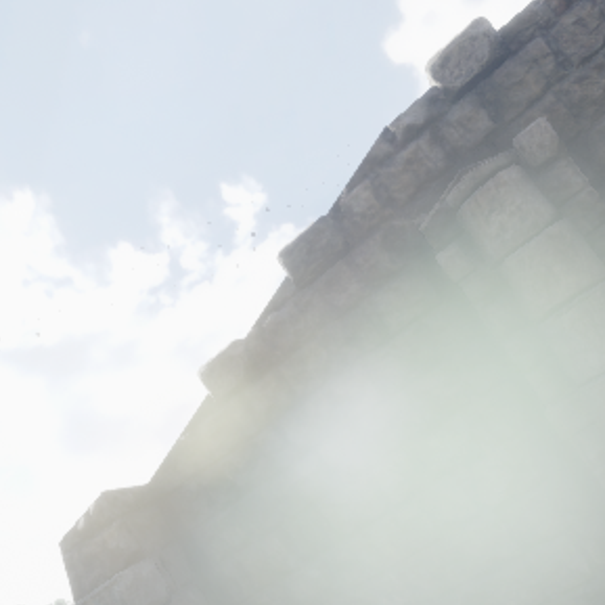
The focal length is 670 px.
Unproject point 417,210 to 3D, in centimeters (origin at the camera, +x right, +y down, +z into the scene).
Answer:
(107, -79, 667)

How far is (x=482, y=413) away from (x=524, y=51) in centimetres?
321

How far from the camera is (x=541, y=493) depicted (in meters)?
6.00

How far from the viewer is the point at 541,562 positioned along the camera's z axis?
233 inches

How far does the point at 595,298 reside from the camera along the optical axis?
5510 mm

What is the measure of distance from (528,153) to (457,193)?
66cm

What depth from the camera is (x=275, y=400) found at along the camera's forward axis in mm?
6932

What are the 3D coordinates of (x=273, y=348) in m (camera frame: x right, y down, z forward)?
(-0.32, 0.53, 7.00)

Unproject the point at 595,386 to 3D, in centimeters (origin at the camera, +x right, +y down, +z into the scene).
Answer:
(235, 72, 547)

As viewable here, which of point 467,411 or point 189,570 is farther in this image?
point 189,570

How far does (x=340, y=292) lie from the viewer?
683 centimetres

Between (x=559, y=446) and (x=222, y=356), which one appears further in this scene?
(x=222, y=356)

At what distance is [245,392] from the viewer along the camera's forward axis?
23.1 feet

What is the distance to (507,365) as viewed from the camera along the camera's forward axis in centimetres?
623

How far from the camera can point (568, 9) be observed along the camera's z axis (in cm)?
644

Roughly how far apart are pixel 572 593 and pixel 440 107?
462 centimetres

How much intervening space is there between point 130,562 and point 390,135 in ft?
15.9

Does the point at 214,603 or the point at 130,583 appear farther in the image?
the point at 214,603

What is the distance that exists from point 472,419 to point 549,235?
69.4 inches

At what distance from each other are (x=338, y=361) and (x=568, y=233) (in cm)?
236

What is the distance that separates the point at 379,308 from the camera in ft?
21.9
